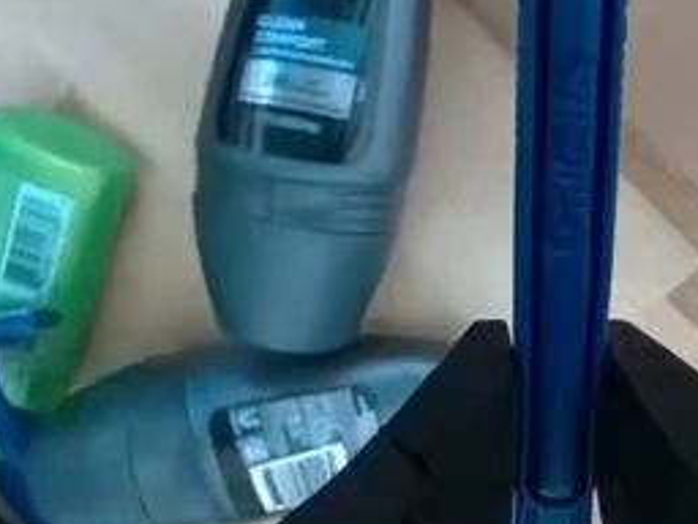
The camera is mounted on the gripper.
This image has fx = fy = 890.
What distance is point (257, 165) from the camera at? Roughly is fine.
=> 183 mm, roughly.
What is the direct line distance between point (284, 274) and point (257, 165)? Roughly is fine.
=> Looks like 24 mm.
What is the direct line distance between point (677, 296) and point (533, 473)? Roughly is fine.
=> Just about 126 mm.
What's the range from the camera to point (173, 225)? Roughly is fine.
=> About 246 mm.
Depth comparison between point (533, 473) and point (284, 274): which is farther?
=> point (284, 274)
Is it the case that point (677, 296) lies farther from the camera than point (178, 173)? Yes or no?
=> No
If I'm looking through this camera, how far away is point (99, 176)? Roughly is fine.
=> I'd estimate 227 mm.
